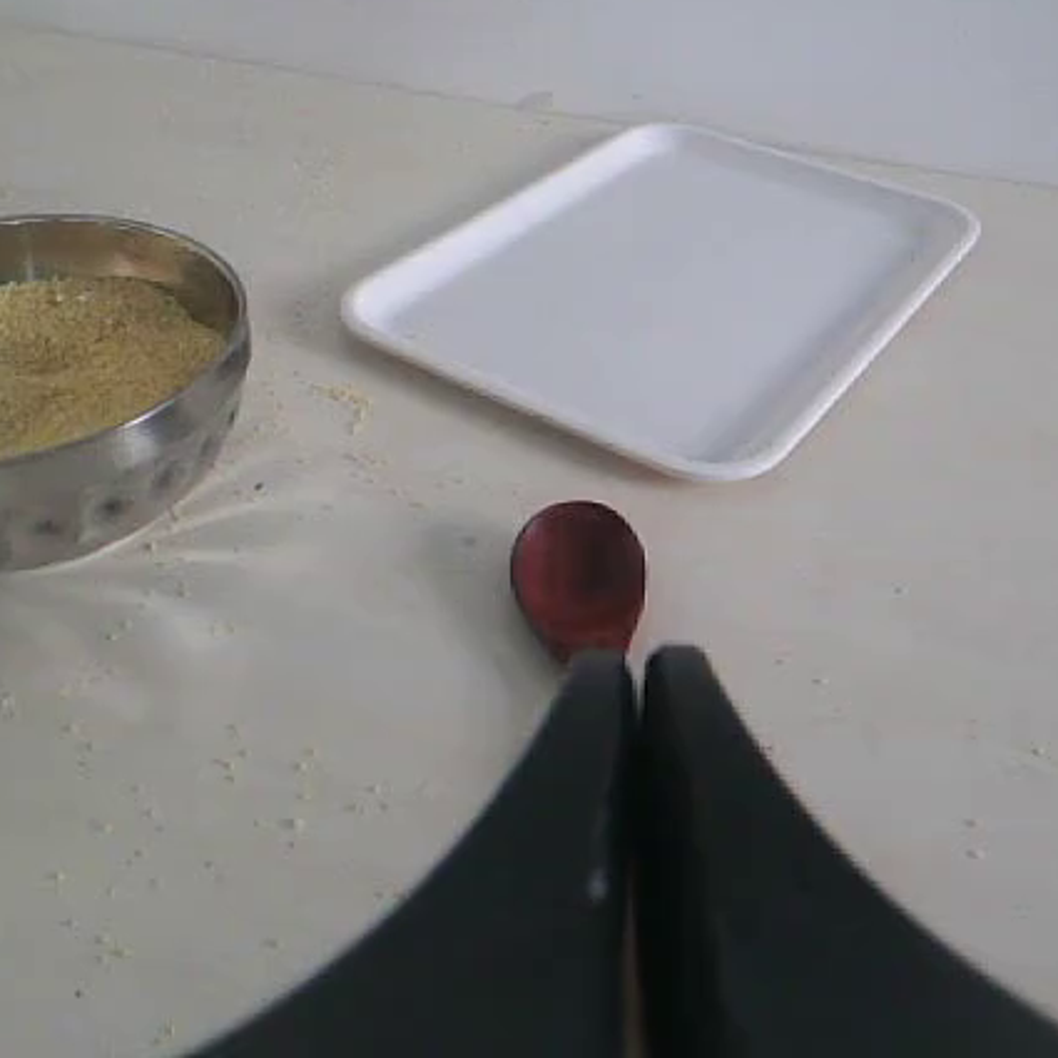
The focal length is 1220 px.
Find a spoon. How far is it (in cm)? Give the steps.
Pixel: (578, 581)
Edges: (511, 582), (646, 582)
Size in the image = 646 − 511 = 135 px
Real size ≈ 4.1 cm
Depth = focal length × real size ÷ size in the image = 1220 × 4.1 ÷ 135 = 37.1 cm
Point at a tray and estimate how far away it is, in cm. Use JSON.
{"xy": [665, 290], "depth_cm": 53.9}
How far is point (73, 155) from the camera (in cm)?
61.3
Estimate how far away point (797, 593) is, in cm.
39.0
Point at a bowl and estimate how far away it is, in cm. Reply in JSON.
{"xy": [58, 499], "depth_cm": 32.8}
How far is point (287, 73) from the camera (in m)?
0.725
